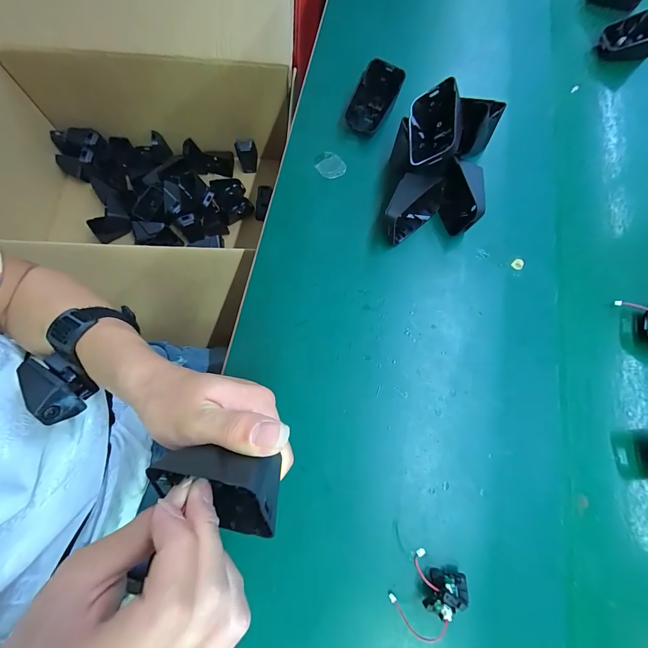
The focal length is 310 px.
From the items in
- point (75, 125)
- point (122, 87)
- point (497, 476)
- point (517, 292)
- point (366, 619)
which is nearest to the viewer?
point (366, 619)

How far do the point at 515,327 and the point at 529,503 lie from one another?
149 mm

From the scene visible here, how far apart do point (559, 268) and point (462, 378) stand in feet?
0.52

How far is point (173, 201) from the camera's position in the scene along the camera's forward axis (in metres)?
0.62

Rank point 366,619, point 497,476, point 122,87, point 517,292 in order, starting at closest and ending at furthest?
point 366,619
point 497,476
point 517,292
point 122,87

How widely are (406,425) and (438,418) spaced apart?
2.8 cm

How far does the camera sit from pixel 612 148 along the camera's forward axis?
0.36m

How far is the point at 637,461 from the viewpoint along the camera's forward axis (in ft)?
0.89

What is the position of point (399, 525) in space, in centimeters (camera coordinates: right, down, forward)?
(6.0, 16.0, 24.9)

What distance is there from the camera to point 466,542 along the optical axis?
24.6 cm

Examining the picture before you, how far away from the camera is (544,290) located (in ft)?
1.01

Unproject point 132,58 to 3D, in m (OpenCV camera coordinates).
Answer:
(-0.325, -0.450, 0.532)

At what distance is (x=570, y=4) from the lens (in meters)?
0.43

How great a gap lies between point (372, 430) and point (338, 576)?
111 mm

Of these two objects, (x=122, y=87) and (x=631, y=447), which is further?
(x=122, y=87)

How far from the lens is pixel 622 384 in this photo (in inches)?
11.45

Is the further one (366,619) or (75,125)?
(75,125)

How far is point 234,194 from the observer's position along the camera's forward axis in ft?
2.28

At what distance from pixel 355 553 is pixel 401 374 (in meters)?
0.15

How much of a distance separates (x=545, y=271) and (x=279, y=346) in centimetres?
27.5

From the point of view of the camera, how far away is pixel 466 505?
0.25m

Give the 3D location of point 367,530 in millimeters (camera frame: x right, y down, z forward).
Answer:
(34, 164, 249)
